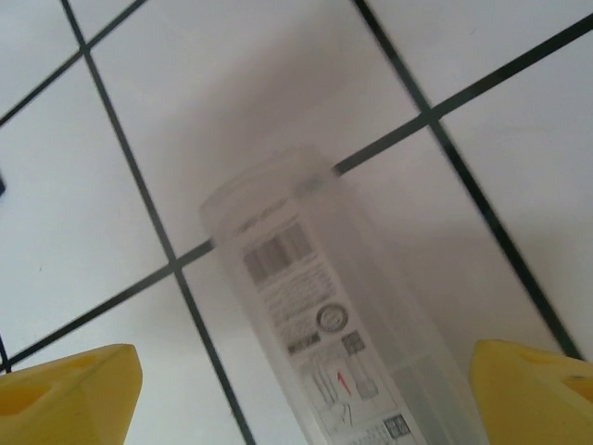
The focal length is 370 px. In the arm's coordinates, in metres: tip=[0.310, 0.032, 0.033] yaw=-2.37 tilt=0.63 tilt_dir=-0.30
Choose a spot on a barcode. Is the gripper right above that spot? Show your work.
Barcode: pixel (276, 254)
Going straight down, the gripper lands at: (328, 340)
Offset right in the image ≈ -0.017 m
Offset up in the image ≈ 0.028 m
Image right, in the arm's axes = (cos(yaw), sin(yaw)) = (cos(-2.37), sin(-2.37)) = (-0.717, -0.697)
Image up, in the arm's axes = (-sin(yaw), cos(yaw)) = (0.697, -0.717)
Move = offset right × image right + offset up × image up = -0.017 × (-0.717, -0.697) + 0.028 × (0.697, -0.717) = (0.032, -0.008) m
Target = tip + move = (0.310, 0.032) + (0.032, -0.008) = (0.342, 0.024) m
Distance to move = √(0.032² + (-0.008)²) = 0.033 m
Lined up (within 0.02 m)? 0.033 ≥ 0.02, so no
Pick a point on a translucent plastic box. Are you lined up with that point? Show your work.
Translucent plastic box: pixel (367, 373)
Going straight down, the gripper lands at: (328, 340)
Offset right in the image ≈ 0.011 m
Offset up in the image ≈ -0.009 m
Image right, in the arm's axes = (cos(yaw), sin(yaw)) = (cos(-2.37), sin(-2.37)) = (-0.717, -0.697)
Image up, in the arm's axes = (-sin(yaw), cos(yaw)) = (0.697, -0.717)
Move = offset right × image right + offset up × image up = 0.011 × (-0.717, -0.697) + (-0.009) × (0.697, -0.717) = (-0.014, -0.001) m
Target = tip + move = (0.310, 0.032) + (-0.014, -0.001) = (0.296, 0.031) m
Distance to move = √((-0.014)² + (-0.001)²) = 0.014 m
Lined up (within 0.02 m)? 0.014 < 0.02, so yes
